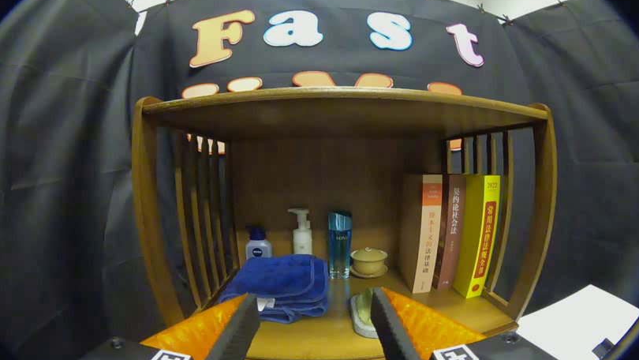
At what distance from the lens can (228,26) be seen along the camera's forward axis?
0.841 meters

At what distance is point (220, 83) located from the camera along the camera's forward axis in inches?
32.36

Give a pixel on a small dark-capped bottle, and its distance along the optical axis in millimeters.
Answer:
[257, 243], 569 millimeters

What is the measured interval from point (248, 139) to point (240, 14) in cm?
78.0

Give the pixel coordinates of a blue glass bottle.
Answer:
(339, 243)

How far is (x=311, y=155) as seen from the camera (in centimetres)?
61.5

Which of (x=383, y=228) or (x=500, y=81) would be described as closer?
(x=383, y=228)

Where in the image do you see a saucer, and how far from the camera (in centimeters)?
(368, 261), 53.3 centimeters

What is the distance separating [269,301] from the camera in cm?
37.7

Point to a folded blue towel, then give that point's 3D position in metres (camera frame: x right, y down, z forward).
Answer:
[280, 285], at (-0.067, 0.209, 0.411)

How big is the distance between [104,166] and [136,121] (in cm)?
68.5

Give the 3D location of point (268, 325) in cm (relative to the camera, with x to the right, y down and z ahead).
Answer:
(-8.2, 27.6, 35.8)

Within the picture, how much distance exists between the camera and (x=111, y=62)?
690 mm

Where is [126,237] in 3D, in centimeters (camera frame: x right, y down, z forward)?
(-69.0, 22.5, 71.5)

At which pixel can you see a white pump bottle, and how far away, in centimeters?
(301, 232), 57.8 centimeters

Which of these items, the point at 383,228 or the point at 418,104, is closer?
the point at 418,104

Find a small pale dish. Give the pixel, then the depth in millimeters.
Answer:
(360,316), 357 millimeters

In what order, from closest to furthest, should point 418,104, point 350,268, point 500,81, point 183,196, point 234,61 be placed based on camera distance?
point 418,104
point 183,196
point 350,268
point 234,61
point 500,81

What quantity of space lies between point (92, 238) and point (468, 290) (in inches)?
42.06

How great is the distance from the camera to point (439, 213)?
45.1 centimetres

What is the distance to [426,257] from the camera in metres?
0.454

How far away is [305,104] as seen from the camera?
29.1 centimetres

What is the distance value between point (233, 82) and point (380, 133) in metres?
0.595
